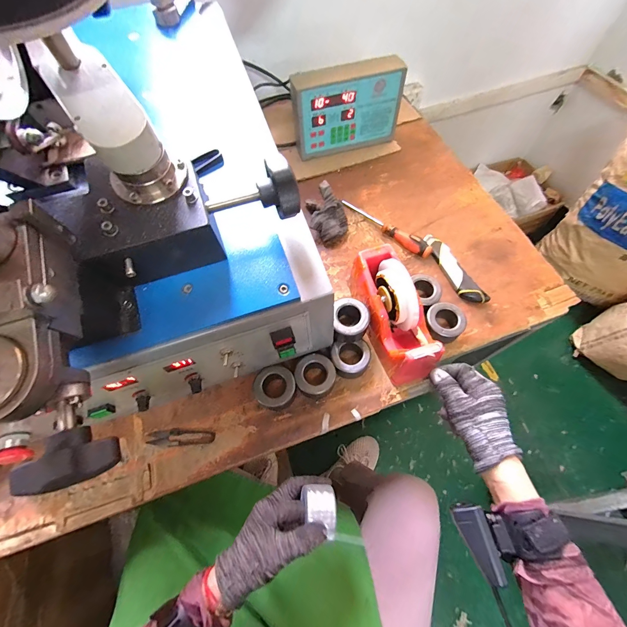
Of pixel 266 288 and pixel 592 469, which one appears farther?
pixel 592 469

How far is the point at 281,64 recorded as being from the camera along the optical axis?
2.499 feet

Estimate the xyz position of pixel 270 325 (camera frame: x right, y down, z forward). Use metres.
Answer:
(-0.052, 0.015, 0.359)

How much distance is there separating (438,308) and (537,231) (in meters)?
1.166

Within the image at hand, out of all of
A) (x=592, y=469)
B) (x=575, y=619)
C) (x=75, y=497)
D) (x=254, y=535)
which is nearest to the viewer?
(x=575, y=619)

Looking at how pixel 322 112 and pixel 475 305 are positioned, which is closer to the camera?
pixel 475 305

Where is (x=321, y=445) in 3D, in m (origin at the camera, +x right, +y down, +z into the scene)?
(0.026, 0.448, 1.025)

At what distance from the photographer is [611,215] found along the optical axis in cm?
93.9

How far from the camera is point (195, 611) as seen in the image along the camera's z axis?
0.974 feet

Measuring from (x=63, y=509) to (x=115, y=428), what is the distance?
112mm

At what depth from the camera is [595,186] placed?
0.981 m

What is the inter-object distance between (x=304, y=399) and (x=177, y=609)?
0.263m

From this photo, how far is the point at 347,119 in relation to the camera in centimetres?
64.4

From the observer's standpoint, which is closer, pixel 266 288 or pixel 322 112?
pixel 266 288

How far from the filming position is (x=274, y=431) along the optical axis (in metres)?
0.448

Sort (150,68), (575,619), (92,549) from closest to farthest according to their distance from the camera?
(575,619) → (150,68) → (92,549)

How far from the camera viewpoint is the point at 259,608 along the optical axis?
1.459 feet

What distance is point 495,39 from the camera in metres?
0.880

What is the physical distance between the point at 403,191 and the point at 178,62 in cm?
46.3

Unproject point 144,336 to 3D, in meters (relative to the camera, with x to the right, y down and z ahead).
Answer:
(-0.176, 0.024, 0.314)

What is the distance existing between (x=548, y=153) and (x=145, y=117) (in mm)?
1620

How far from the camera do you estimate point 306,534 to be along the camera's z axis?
0.327 m

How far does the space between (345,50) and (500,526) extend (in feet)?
3.361
